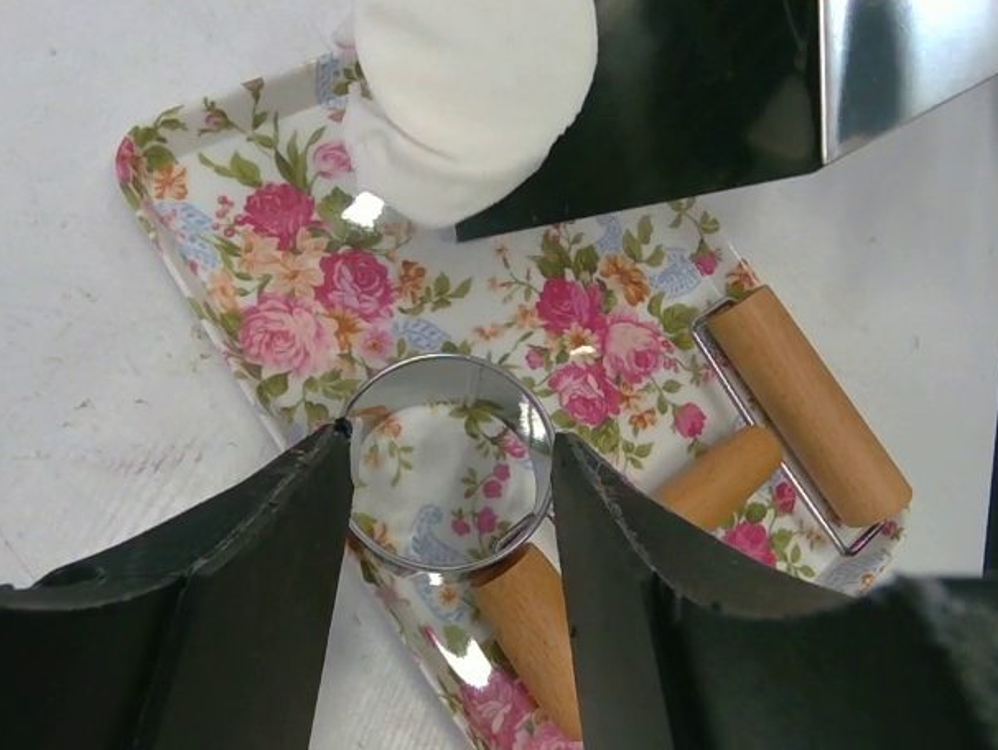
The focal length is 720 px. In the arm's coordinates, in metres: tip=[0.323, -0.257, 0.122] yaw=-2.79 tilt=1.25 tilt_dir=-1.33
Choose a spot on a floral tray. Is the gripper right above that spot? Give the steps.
Floral tray: pixel (330, 289)
Spot straight below the gripper: (362, 512)
Offset right in the picture ~ -0.017 m
Offset up in the picture ~ 0.081 m
Picture right, in the arm's axes = (cos(yaw), sin(yaw)) = (cos(-2.79), sin(-2.79)) = (-0.939, -0.344)
Picture up, in the arm's axes = (-sin(yaw), cos(yaw)) = (0.344, -0.939)
Move = offset right * picture right + offset up * picture up = -0.017 * (-0.939, -0.344) + 0.081 * (0.344, -0.939) = (0.044, -0.070) m
Goal = tip + move = (0.323, -0.257) + (0.044, -0.070) = (0.367, -0.327) m
Length of the move = sqrt(0.044**2 + (-0.070)**2) = 0.083 m
Lined up (within 0.02 m)? 0.083 >= 0.02, so no
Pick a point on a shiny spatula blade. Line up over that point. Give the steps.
Shiny spatula blade: pixel (776, 58)
Spot straight below the gripper: (362, 512)
Offset right in the picture ~ 0.094 m
Offset up in the picture ~ 0.121 m
Picture right, in the arm's axes = (cos(yaw), sin(yaw)) = (cos(-2.79), sin(-2.79)) = (-0.939, -0.344)
Picture up, in the arm's axes = (-sin(yaw), cos(yaw)) = (0.344, -0.939)
Move = offset right * picture right + offset up * picture up = 0.094 * (-0.939, -0.344) + 0.121 * (0.344, -0.939) = (-0.047, -0.146) m
Goal = tip + move = (0.323, -0.257) + (-0.047, -0.146) = (0.276, -0.403) m
Length of the move = sqrt((-0.047)**2 + (-0.146)**2) = 0.153 m
Lined up to begin with (within 0.02 m)? 0.153 >= 0.02, so no
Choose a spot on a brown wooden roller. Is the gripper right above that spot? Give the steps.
Brown wooden roller: pixel (814, 416)
Spot straight below the gripper: (362, 512)
Offset right in the picture ~ 0.177 m
Offset up in the picture ~ 0.043 m
Picture right, in the arm's axes = (cos(yaw), sin(yaw)) = (cos(-2.79), sin(-2.79)) = (-0.939, -0.344)
Picture up, in the arm's axes = (-sin(yaw), cos(yaw)) = (0.344, -0.939)
Move = offset right * picture right + offset up * picture up = 0.177 * (-0.939, -0.344) + 0.043 * (0.344, -0.939) = (-0.151, -0.101) m
Goal = tip + move = (0.323, -0.257) + (-0.151, -0.101) = (0.172, -0.358) m
Length of the move = sqrt((-0.151)**2 + (-0.101)**2) = 0.182 m
Lined up (within 0.02 m)? 0.182 >= 0.02, so no
